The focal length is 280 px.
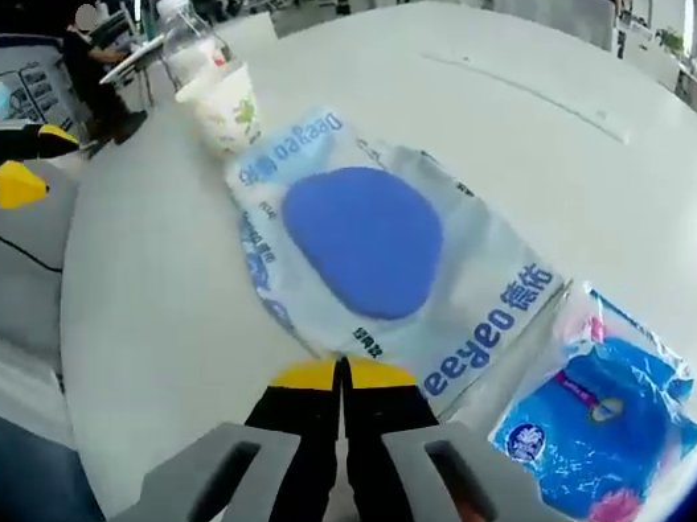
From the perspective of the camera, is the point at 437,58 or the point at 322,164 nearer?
the point at 322,164

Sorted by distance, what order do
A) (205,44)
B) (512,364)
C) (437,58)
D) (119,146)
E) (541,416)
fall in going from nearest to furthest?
(541,416), (512,364), (205,44), (437,58), (119,146)

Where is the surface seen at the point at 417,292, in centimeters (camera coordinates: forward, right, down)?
(13.1, 3.3, 1.6)

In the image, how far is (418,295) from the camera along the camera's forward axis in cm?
13.1

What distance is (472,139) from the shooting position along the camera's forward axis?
196 mm

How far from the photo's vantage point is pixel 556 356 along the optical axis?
3.45 inches

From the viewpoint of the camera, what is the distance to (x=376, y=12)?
579mm

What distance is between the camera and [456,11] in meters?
0.525

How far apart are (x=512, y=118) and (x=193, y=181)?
0.315 meters

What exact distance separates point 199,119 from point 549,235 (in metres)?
0.268

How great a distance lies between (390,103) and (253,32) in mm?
1943

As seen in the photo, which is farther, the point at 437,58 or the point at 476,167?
the point at 437,58

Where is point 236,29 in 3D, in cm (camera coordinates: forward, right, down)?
(129.2, -75.8, -155.0)

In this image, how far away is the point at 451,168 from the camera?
184mm

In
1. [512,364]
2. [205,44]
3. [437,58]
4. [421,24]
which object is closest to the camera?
[512,364]

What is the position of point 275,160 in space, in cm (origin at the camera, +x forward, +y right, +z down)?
(19.2, -5.4, -7.4)

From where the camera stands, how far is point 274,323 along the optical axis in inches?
5.73

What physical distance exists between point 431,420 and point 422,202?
120 millimetres

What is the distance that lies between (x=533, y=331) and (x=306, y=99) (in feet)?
1.018

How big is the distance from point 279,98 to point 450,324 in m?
0.321

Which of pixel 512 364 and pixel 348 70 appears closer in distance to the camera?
pixel 512 364

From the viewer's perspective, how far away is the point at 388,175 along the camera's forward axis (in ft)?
0.556

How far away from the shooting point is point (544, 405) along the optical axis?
0.286 ft
